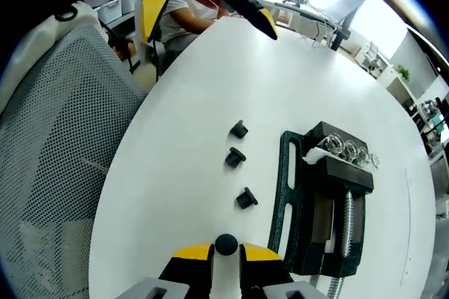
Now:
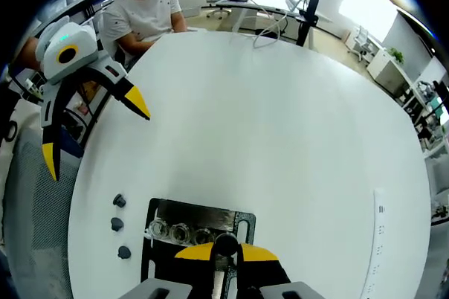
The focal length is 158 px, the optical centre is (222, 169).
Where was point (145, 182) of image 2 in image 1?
[264, 117]
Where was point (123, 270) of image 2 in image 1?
[232, 231]
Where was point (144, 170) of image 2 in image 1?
[260, 106]
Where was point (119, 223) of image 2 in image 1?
[238, 154]
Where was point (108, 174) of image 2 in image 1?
[205, 104]
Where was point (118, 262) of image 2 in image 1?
[223, 220]
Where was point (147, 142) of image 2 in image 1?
[255, 85]
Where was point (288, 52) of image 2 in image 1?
[333, 55]
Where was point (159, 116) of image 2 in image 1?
[259, 69]
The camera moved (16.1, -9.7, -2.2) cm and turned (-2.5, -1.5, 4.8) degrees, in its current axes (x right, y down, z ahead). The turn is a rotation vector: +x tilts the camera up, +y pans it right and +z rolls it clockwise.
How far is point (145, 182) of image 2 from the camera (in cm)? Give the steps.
Same point in image 1: (264, 117)
Lens distortion: too large to triangulate
Estimated depth ≈ 20.4 cm
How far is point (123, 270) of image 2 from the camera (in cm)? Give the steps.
Same point in image 1: (232, 231)
Lens distortion: too large to triangulate
Estimated depth ≈ 16.0 cm
